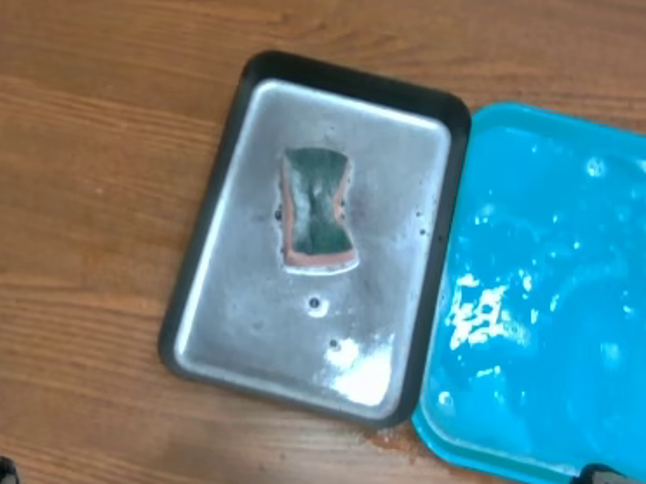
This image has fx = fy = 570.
Question: Can you estimate how long the grey metal tray at (300, 314) is?
Options: 14 centimeters | 27 centimeters | 8 centimeters
Answer: 27 centimeters

Question: will need to grip the grey metal tray at (300, 314), how wide is it
Options: 33 centimeters | 19 centimeters
Answer: 19 centimeters

Question: Any idea how far the light blue plate at (639, 349) is from the grey metal tray at (300, 314)?
Options: 27 centimeters | 18 centimeters | 12 centimeters
Answer: 27 centimeters

